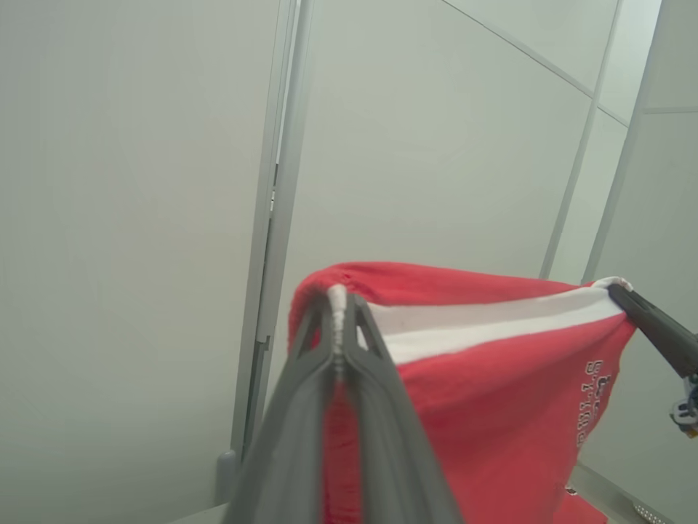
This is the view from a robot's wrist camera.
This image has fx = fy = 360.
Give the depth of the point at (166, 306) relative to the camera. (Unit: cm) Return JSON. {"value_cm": 60.3}
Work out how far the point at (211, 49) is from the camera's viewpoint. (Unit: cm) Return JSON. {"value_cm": 55.9}
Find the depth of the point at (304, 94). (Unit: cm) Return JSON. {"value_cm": 66.1}
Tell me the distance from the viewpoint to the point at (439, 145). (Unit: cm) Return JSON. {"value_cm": 90.2}
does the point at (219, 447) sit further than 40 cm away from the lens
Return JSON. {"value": true}
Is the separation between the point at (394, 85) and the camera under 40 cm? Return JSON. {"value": false}
